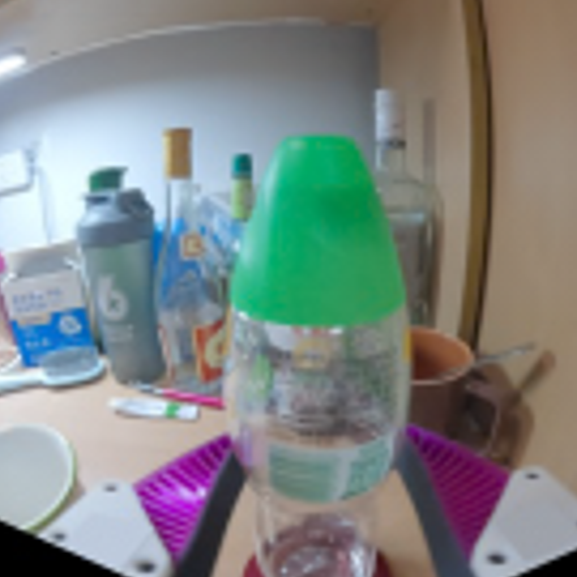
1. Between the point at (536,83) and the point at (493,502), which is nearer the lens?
the point at (493,502)
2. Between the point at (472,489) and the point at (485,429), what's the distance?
22.3 centimetres
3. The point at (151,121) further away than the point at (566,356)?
yes
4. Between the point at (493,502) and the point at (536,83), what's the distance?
26.0 centimetres
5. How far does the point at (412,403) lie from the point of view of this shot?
25.1 centimetres
